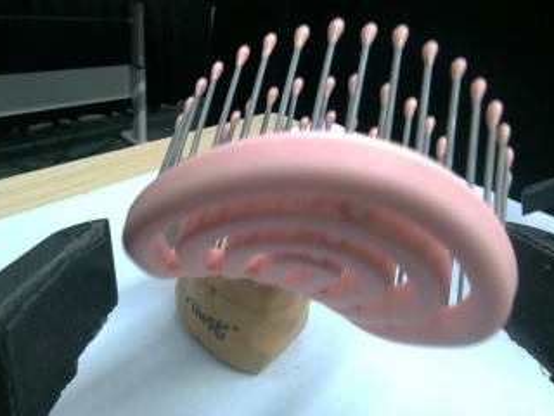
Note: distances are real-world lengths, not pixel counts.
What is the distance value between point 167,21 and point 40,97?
31.65 inches

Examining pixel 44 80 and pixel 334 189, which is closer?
pixel 334 189

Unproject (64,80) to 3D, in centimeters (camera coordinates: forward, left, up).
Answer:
(142.6, 83.0, 49.8)

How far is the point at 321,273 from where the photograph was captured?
0.078 m

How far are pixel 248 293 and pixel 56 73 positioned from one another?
156.4 cm

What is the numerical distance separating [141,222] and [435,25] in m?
1.266

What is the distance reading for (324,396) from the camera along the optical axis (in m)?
0.220

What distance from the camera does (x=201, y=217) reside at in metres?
0.062

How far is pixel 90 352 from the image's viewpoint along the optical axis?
0.213 meters

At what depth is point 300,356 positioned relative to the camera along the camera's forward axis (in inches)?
9.44

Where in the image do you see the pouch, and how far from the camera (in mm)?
(244, 326), 198 mm

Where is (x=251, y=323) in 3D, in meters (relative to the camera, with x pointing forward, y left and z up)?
(0.196, 0.013, -0.060)

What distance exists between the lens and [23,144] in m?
1.596

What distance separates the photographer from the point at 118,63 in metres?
1.602

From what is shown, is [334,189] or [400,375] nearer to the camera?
[334,189]

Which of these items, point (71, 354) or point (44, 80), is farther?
point (44, 80)

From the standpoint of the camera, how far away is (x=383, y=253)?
0.062m

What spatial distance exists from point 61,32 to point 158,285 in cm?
151.4
